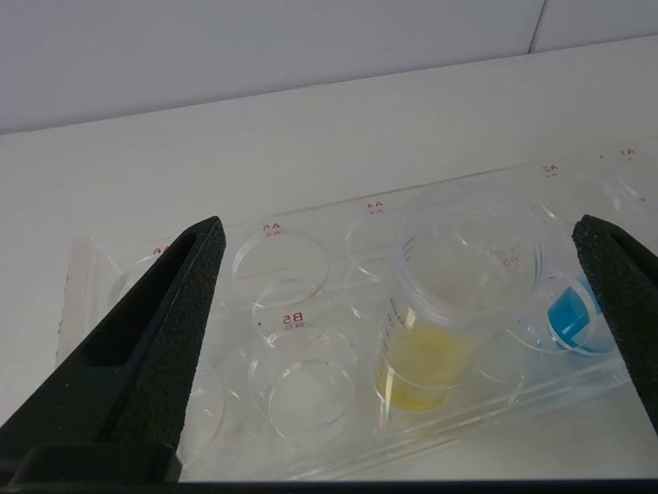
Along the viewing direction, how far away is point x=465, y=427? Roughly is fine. 18 centimeters
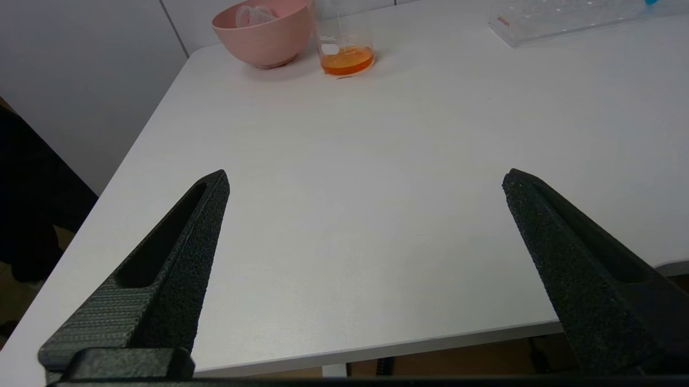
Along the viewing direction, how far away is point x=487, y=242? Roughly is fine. 24 centimeters
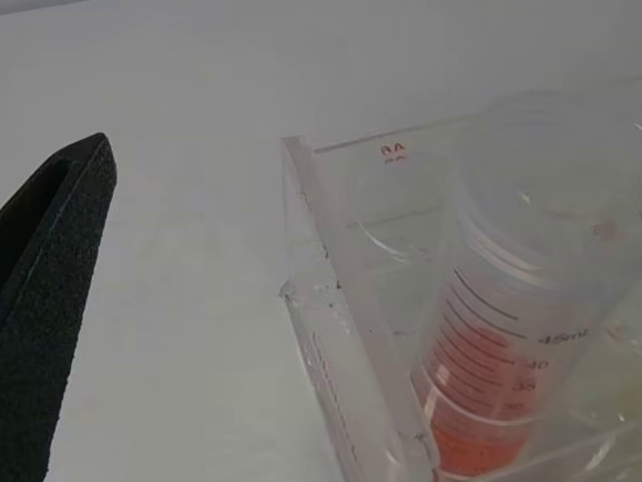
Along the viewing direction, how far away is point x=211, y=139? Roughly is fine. 27 centimeters
